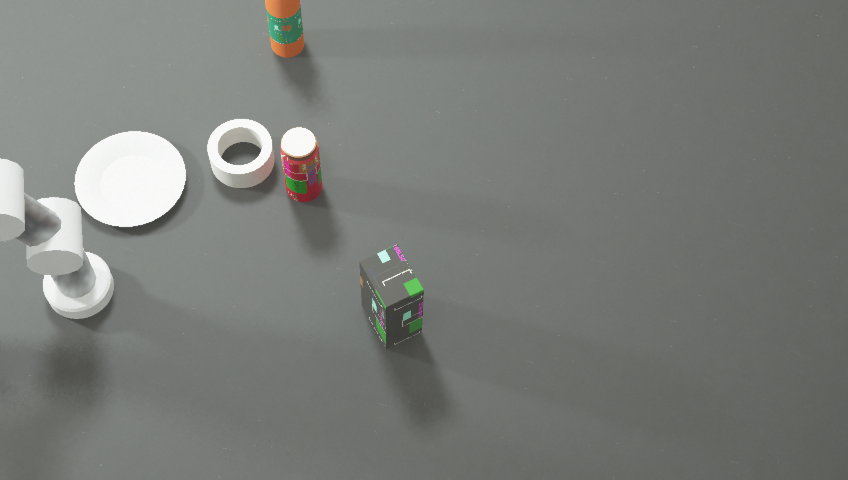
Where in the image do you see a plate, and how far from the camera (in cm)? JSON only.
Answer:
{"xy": [130, 179], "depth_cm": 218.6}

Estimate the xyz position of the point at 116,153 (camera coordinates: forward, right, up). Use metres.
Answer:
(2.204, -0.528, 0.149)

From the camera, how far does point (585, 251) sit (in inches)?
84.47

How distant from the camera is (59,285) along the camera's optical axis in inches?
79.29

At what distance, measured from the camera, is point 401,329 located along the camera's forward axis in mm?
2017

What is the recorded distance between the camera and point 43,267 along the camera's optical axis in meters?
1.914

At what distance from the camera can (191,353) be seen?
2046 mm

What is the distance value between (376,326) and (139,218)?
445 mm

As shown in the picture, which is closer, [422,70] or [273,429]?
[273,429]

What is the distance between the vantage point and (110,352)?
2044 mm

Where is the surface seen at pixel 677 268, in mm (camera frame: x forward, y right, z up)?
(2134, 421, -47)

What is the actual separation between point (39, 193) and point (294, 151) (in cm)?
46.6

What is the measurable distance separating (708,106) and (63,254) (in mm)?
1139

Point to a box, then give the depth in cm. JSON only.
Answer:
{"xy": [391, 296], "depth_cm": 192.2}

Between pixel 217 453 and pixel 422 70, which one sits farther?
pixel 422 70

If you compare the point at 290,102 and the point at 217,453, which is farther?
the point at 290,102

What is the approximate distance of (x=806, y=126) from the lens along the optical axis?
226.9 centimetres

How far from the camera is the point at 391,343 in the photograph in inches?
80.54

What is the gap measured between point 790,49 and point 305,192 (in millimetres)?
930
